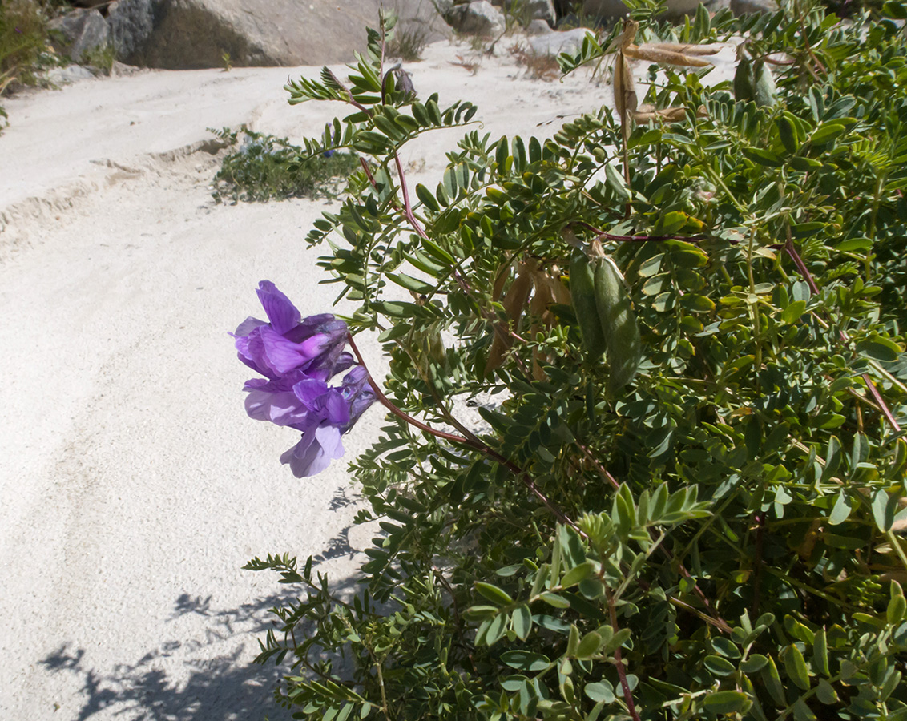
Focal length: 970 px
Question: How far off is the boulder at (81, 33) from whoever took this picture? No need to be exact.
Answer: About 2.9 m.

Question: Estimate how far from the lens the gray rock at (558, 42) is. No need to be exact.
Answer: Looks like 2.7 m.

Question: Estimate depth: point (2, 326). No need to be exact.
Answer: It's 1.3 m away.

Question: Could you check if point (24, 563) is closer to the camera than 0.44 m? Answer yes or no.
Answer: No.

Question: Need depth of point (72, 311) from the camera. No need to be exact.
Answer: Somewhere near 1.4 m.

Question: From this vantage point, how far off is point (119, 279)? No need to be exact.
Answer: Around 1.5 m.

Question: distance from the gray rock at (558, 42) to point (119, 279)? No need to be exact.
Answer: It comes to 1.7 m.

